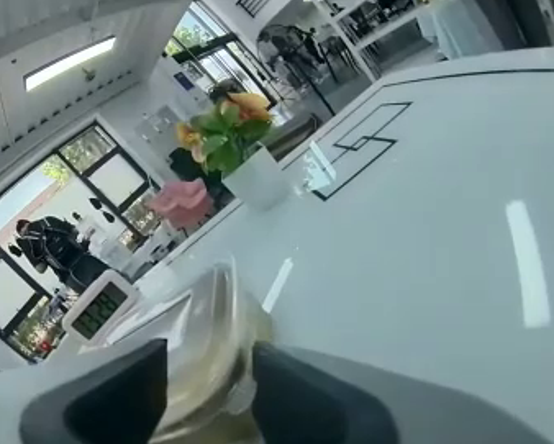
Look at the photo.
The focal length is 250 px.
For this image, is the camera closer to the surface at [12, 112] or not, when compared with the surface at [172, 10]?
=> yes
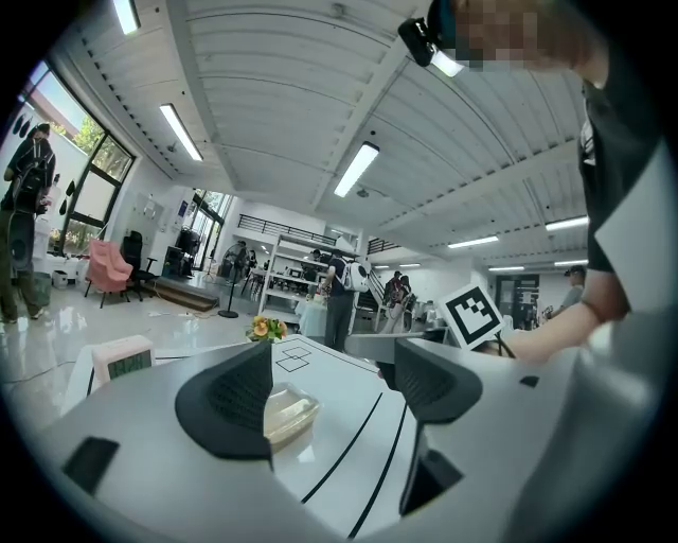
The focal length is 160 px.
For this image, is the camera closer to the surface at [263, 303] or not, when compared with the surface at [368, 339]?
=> no
